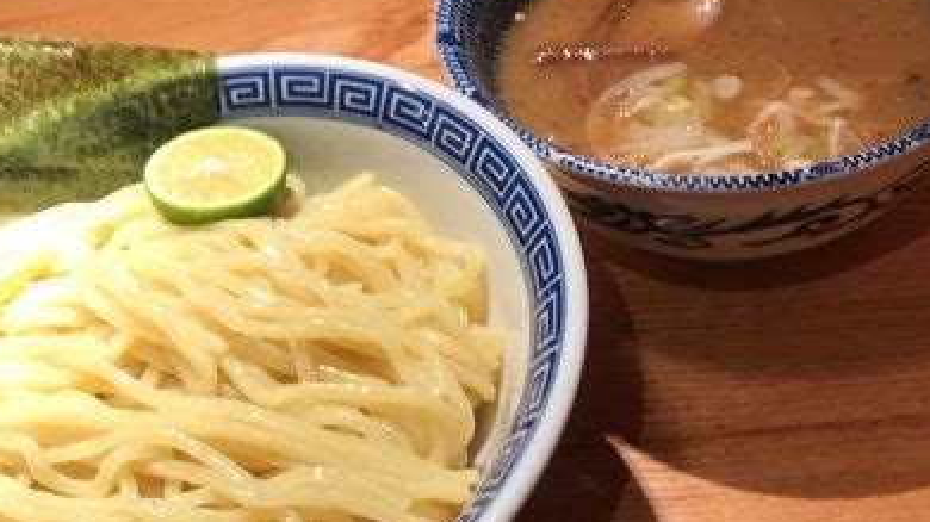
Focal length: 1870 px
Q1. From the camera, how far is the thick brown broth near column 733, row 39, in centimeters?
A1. About 55.6 cm

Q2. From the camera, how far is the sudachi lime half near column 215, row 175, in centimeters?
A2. About 51.7 cm

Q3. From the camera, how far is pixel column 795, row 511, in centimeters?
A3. About 47.1 cm

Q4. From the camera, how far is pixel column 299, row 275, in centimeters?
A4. About 49.0 cm

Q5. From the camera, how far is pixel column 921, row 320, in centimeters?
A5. About 50.9 cm

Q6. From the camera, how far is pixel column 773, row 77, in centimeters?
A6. About 54.2 cm

